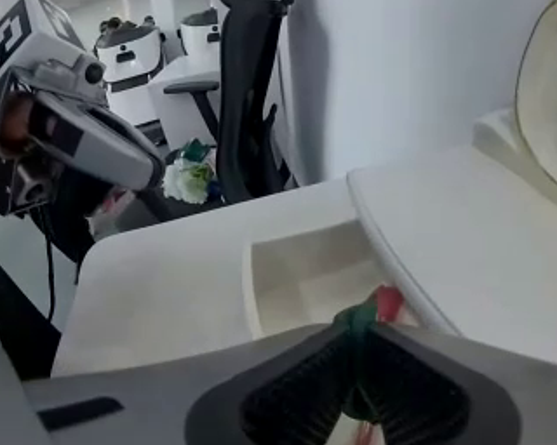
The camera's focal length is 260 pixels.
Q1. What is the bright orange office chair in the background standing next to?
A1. The office chair in the background is black, not bright orange.

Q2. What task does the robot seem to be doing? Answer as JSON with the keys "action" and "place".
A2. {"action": "moving a small item into or out of storage", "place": "open drawer"}

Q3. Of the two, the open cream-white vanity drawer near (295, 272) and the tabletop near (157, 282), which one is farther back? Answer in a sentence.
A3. Ranking the open cream-white vanity drawer near (295, 272) and the tabletop near (157, 282) by depth, the farther comes out as the tabletop.

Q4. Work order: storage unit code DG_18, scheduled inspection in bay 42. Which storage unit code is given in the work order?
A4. DG_18

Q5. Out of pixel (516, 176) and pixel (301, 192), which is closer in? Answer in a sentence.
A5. For pixel (516, 176) versus pixel (301, 192), closer to the camera is pixel (516, 176).

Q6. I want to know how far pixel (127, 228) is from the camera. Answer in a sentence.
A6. Judging by eye, pixel (127, 228) is 87.2 cm from the camera.

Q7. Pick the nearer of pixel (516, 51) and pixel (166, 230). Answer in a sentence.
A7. Between pixel (516, 51) and pixel (166, 230), the one more in the foreground is pixel (516, 51).

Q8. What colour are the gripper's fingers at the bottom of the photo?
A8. Black

